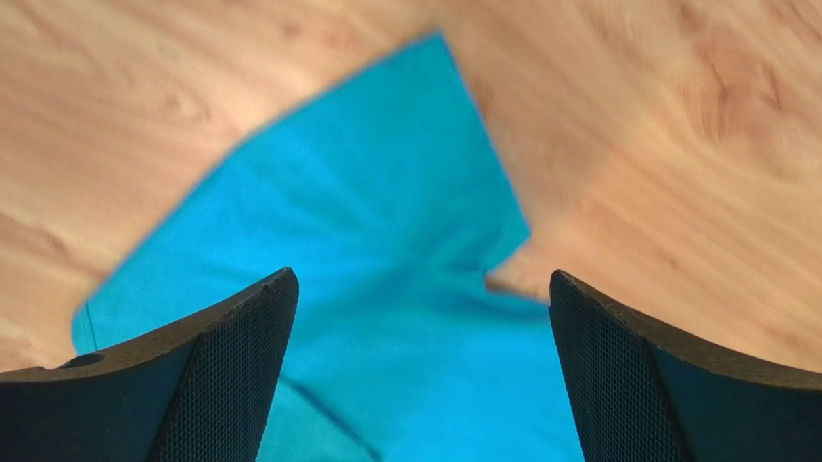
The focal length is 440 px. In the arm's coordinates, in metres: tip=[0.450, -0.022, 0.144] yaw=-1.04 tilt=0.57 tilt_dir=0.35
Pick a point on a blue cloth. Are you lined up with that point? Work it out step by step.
Blue cloth: at (360, 197)
Spot straight below the gripper: (399, 187)
Error right in the image ≈ -0.025 m
Error up in the image ≈ -0.006 m
Image right, in the arm's axes = (cos(yaw), sin(yaw)) = (cos(-1.04), sin(-1.04)) = (0.506, -0.862)
Image up, in the arm's axes = (-sin(yaw), cos(yaw)) = (0.862, 0.506)
Move = error right * image right + error up * image up = -0.025 * (0.506, -0.862) + (-0.006) * (0.862, 0.506) = (-0.018, 0.019) m
New position = tip + move = (0.450, -0.022) + (-0.018, 0.019) = (0.432, -0.003) m
Length of the move = sqrt((-0.018)^2 + 0.019^2) = 0.026 m
Lined up (within 0.02 m)? 0.026 >= 0.02, so no
